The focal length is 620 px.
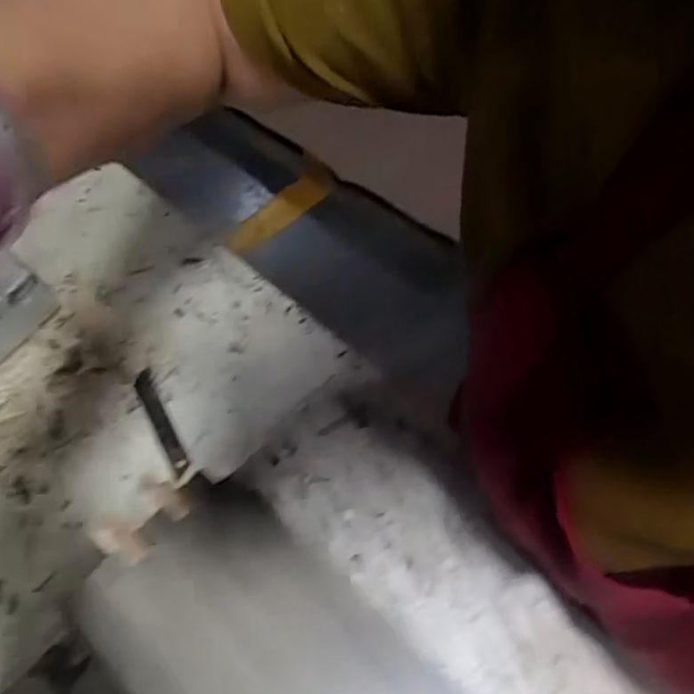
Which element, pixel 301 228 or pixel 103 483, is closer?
pixel 103 483

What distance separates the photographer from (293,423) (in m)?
0.493

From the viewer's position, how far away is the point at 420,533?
1.476 ft

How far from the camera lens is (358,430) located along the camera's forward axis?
48.8cm

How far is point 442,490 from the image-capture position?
1.522 feet

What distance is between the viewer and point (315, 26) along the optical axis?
0.306 meters

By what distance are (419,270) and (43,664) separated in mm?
1529

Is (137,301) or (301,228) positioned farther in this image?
(301,228)

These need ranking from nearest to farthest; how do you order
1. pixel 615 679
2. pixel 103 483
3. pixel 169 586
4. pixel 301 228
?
1. pixel 169 586
2. pixel 615 679
3. pixel 103 483
4. pixel 301 228

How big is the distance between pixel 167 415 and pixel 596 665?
356 mm

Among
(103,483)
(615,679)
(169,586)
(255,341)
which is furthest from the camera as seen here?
(255,341)

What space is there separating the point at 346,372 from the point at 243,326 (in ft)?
0.344

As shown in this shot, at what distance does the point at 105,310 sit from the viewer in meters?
0.572

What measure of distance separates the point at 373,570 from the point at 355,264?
1432 millimetres

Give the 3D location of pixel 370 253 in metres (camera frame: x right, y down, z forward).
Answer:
(0.067, -0.269, 1.799)

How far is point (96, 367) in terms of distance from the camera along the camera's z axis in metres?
0.539

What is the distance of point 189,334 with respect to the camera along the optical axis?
1.820 ft

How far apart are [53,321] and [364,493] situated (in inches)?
12.74

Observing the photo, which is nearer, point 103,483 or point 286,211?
point 103,483

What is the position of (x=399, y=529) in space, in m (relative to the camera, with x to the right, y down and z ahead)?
(0.037, 0.130, 0.452)

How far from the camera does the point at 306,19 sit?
0.972 ft

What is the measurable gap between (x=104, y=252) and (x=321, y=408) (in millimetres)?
318

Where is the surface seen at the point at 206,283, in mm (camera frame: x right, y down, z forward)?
(-133, -60, 582)
